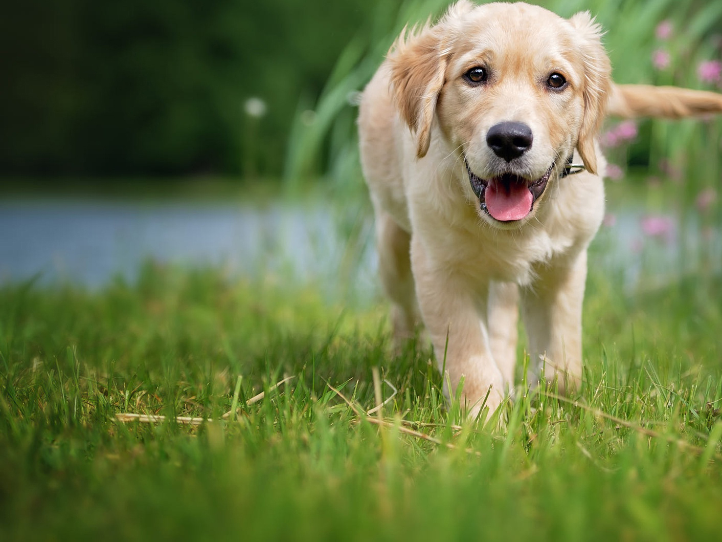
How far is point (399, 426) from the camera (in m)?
1.33
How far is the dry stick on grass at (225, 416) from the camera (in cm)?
134.2
